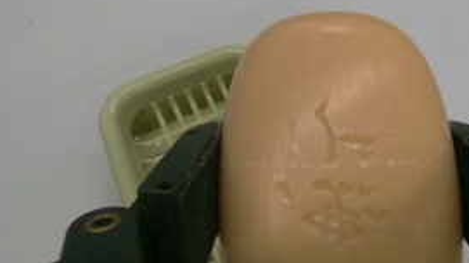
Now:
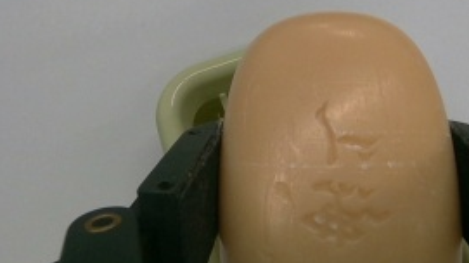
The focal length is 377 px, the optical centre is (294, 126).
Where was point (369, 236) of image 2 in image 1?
moved
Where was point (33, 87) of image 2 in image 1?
[0, 111]
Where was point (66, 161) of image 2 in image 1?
[30, 169]
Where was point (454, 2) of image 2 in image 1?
hidden
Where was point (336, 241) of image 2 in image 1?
moved
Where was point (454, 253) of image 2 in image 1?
on the gripper
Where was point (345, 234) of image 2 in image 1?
moved
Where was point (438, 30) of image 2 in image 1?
hidden
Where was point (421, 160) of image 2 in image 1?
moved
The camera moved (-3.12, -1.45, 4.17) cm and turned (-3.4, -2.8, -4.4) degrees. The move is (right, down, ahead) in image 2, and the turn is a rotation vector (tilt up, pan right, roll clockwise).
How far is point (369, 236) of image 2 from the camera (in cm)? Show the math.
Same point in image 1: it moved, so can't triangulate
Depth ≈ 7.0 cm
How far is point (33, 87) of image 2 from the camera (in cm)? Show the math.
Same point in image 1: (0, 111)
Lens distortion: small
With the camera's turn undone = (0, 111) rotated by (3.4, 2.8, 4.4) degrees = (30, 68)
Disparity in y = 68 − 87 = -19 px
Pixels from centre = 68 − 126 = -58 px
Depth = (focal length × move down − pixels from centre × move ahead) / disparity = (377 × (-1.45) − (-58) × 4.17) / (-19) = (-546.65 − (-241.86)) / (-19) = -304.79 / (-19) = 16.0 cm
